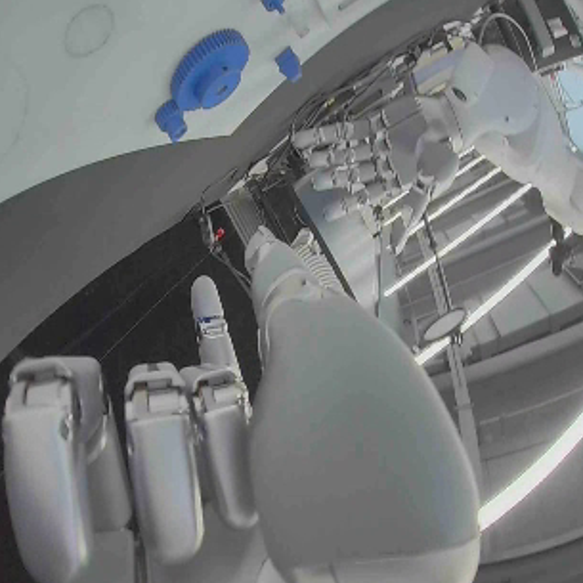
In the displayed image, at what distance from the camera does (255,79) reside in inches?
9.30

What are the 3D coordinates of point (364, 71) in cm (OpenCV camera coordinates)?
(15.2, -37.2, 46.8)

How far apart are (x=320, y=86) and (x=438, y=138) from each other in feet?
0.810

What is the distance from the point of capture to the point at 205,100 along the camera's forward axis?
0.164 m

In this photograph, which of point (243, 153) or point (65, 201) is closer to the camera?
point (65, 201)

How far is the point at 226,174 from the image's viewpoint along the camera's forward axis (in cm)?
55.1

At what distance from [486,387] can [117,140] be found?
367.5cm

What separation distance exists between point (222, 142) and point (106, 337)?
622 mm

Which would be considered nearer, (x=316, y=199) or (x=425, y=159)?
(x=425, y=159)

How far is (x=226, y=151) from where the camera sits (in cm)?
40.8

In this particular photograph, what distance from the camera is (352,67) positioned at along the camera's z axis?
41.4 cm

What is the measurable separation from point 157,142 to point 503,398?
11.692 ft

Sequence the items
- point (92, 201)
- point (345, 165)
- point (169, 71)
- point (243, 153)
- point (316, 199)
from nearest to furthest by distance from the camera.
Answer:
point (169, 71)
point (92, 201)
point (345, 165)
point (243, 153)
point (316, 199)

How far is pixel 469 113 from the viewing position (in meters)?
0.227

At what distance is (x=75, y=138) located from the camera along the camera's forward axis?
11.6cm

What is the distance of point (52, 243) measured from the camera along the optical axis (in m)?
0.182

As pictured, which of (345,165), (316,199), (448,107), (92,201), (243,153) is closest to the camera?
(92,201)

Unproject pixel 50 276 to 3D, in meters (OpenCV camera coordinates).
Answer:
(-0.278, -0.025, 0.222)

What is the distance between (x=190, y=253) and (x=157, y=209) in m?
0.595

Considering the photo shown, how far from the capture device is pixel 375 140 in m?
0.299

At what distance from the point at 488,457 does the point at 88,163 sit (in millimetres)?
3572

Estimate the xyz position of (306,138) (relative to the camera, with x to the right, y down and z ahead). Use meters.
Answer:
(0.020, -0.157, 0.313)
